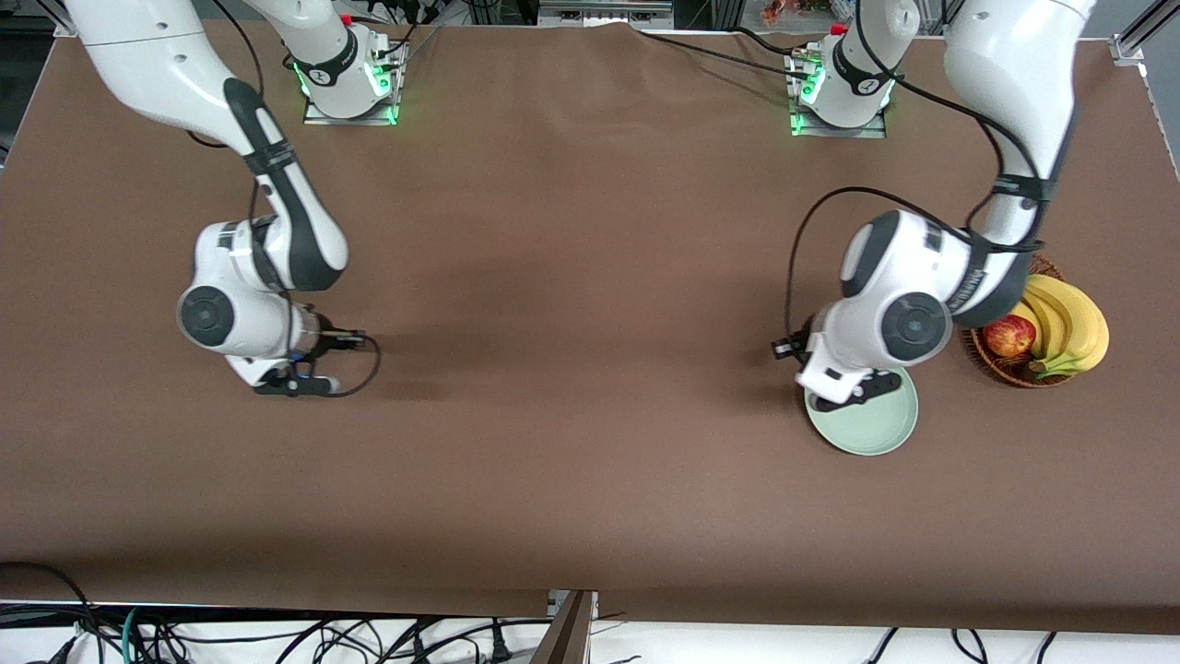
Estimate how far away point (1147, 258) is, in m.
1.166
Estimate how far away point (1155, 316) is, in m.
1.130
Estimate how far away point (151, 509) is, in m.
1.008
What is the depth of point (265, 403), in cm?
106.4
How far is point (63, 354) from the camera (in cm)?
109.5
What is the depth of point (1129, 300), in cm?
113.3
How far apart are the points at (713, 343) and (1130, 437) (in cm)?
73.7
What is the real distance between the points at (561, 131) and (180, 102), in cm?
72.4
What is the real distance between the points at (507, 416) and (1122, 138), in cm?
138.2
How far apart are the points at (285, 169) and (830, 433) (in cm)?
91.6
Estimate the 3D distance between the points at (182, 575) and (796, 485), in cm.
102.3
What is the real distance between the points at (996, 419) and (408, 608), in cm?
105.0
